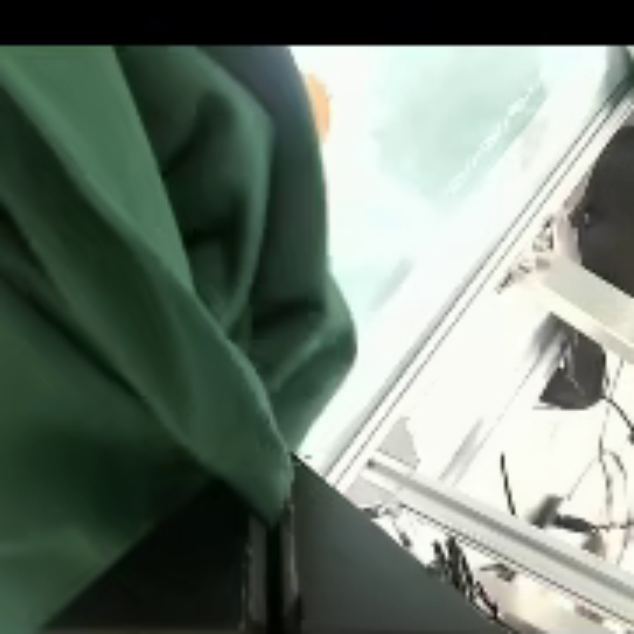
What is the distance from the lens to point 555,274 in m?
0.549

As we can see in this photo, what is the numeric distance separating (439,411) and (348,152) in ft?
0.697

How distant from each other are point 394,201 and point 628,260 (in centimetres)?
21.9

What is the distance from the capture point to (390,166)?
42.7 cm

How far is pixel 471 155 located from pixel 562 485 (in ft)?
1.315

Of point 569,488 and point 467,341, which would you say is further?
point 569,488

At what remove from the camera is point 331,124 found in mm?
381

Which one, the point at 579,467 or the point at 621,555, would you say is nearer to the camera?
the point at 579,467

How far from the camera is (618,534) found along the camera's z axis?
3.163ft

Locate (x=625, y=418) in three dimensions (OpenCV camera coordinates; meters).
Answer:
(0.307, 0.102, 0.849)

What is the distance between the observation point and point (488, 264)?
0.535m

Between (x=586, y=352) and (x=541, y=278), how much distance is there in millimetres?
123

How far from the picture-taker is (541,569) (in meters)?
0.417

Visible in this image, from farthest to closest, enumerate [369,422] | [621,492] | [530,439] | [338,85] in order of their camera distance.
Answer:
[621,492]
[530,439]
[369,422]
[338,85]

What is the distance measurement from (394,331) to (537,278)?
0.400 feet

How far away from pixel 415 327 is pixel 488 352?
0.323ft

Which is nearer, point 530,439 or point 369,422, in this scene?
point 369,422

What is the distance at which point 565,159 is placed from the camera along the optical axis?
22.42 inches

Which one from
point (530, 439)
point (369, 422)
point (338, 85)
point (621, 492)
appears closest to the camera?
point (338, 85)

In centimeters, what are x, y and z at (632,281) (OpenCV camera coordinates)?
(21.3, -2.4, 58.0)

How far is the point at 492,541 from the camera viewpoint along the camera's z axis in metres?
0.436

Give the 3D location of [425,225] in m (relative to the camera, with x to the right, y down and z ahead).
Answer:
(0.060, -0.050, 0.469)

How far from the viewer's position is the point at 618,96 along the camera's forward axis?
1.954 feet
